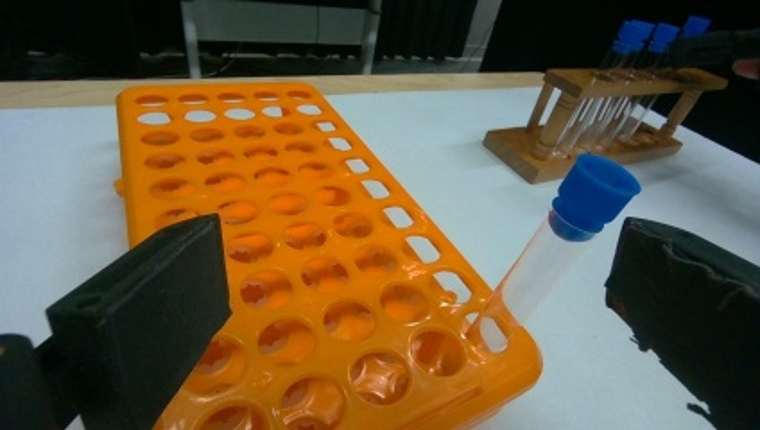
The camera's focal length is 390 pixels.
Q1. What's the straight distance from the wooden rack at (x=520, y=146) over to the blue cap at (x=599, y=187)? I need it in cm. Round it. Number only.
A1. 27

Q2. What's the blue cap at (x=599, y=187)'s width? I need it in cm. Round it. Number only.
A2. 2

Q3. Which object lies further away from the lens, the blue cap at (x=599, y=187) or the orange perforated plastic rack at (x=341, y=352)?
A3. orange perforated plastic rack

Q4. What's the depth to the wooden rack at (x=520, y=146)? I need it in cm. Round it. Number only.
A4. 35

